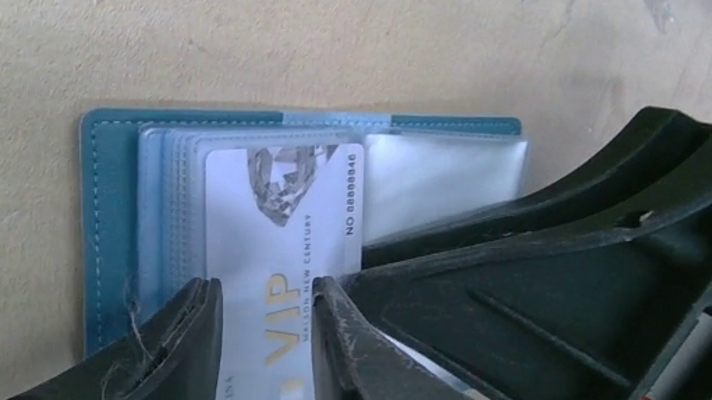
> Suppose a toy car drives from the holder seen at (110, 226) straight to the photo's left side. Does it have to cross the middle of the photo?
No
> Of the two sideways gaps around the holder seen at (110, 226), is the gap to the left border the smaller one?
Yes
